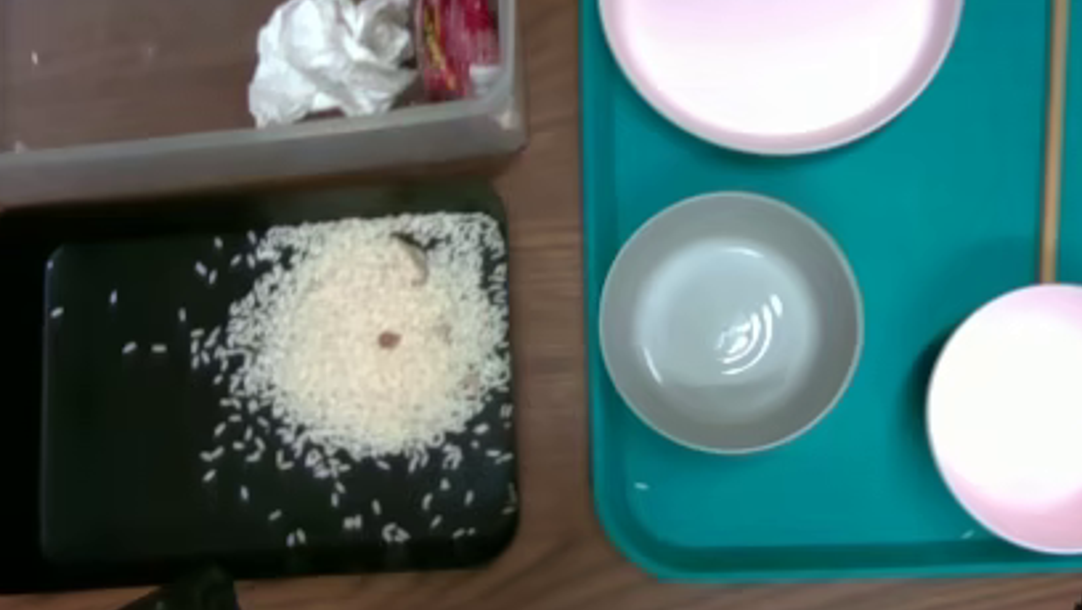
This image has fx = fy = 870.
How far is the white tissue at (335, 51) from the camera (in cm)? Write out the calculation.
Real size ~ 7.8 cm
Opposite edges: (258, 57), (412, 47)
Apparent size = sqrt((412 - 258)**2 + (57 - 47)**2) = 154 px
Distance from the camera = focal length * real size / apparent size = 870 * 7.8 / 154 = 44.1 cm
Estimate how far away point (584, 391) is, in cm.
43.9
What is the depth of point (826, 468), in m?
0.430
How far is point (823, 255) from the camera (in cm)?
40.4
